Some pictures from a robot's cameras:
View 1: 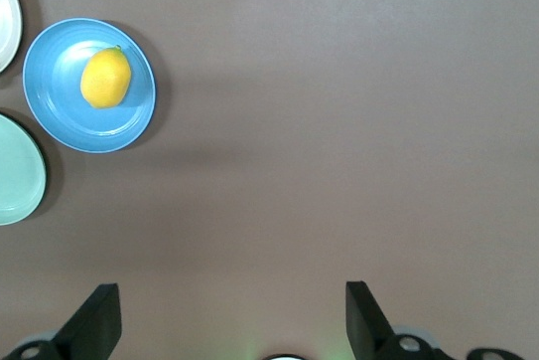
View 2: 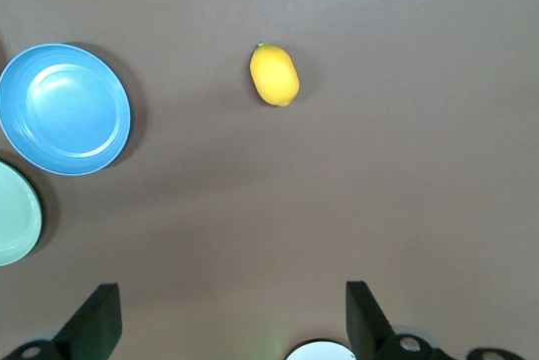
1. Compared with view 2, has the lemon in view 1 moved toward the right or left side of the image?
Left.
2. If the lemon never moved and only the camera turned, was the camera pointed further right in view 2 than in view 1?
No.
